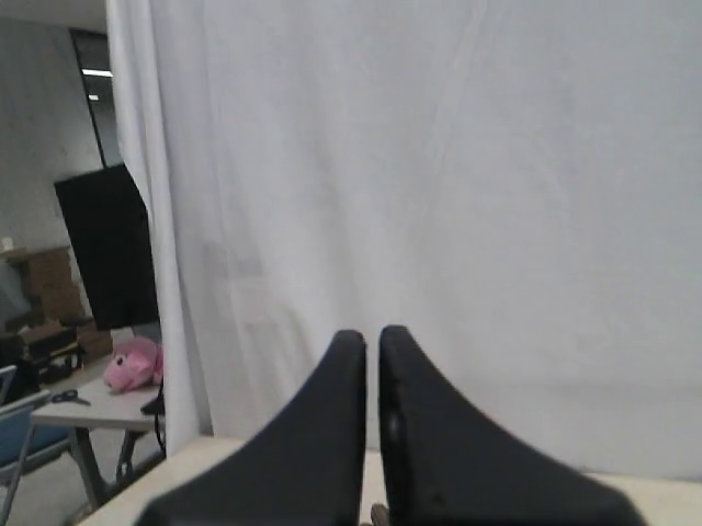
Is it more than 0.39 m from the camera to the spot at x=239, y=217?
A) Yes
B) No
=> A) Yes
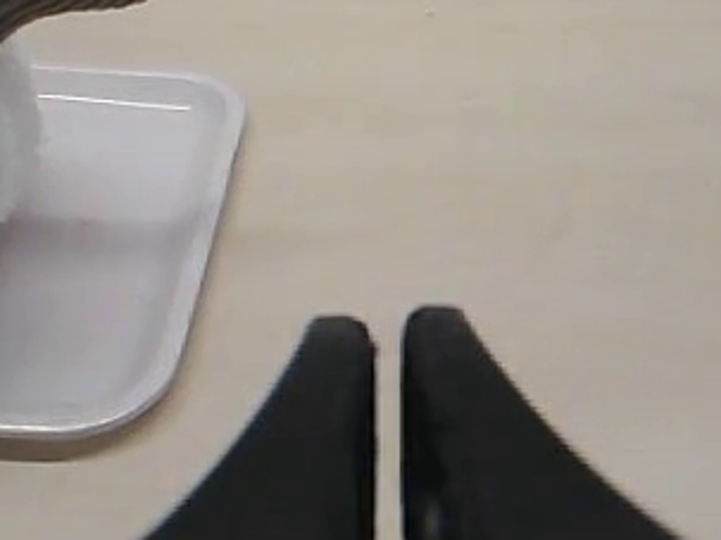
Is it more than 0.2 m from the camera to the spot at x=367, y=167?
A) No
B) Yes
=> B) Yes
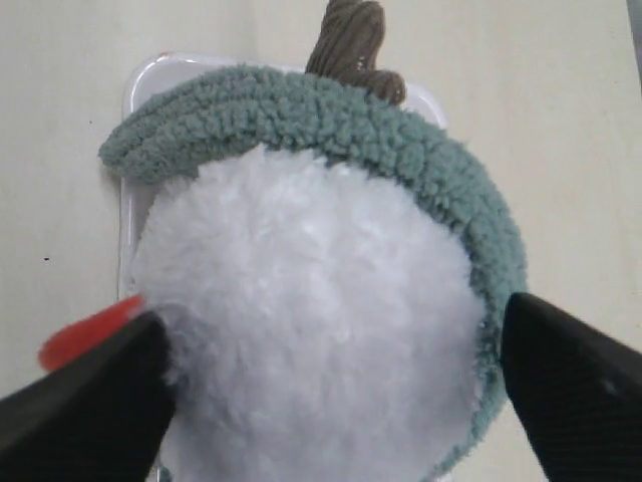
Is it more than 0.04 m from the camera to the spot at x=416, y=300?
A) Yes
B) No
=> A) Yes
